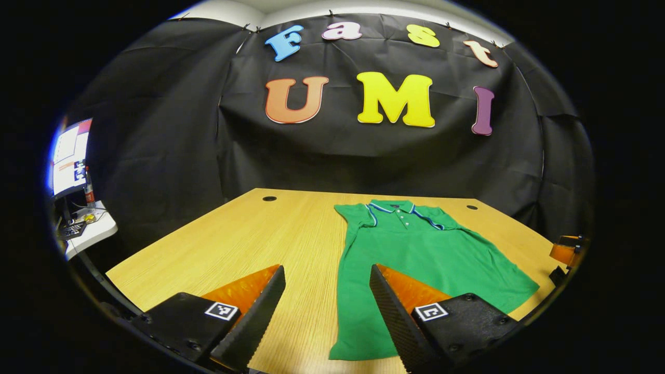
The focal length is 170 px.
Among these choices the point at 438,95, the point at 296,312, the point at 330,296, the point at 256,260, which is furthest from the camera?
the point at 438,95

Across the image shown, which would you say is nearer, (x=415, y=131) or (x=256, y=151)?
(x=415, y=131)

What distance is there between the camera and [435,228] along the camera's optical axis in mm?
381

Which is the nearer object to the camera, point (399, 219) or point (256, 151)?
point (399, 219)

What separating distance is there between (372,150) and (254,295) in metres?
0.687

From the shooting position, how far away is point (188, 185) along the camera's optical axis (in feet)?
1.837

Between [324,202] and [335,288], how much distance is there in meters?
0.379

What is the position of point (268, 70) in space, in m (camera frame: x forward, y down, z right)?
(0.597, -0.692, -0.319)

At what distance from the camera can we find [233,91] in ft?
1.987

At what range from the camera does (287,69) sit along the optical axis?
0.599 metres

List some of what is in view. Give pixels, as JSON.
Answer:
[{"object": "lit monitor", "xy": [70, 158]}, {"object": "white side desk", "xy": [90, 231]}]

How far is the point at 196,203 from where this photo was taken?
0.606 meters

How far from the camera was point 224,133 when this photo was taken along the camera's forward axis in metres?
0.675

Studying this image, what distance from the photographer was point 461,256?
256 millimetres

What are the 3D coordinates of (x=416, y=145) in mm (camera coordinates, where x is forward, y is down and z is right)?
(616, -212, 360)

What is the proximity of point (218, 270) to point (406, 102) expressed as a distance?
87.0cm

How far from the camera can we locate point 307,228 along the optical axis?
41.1cm

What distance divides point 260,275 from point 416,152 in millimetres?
718
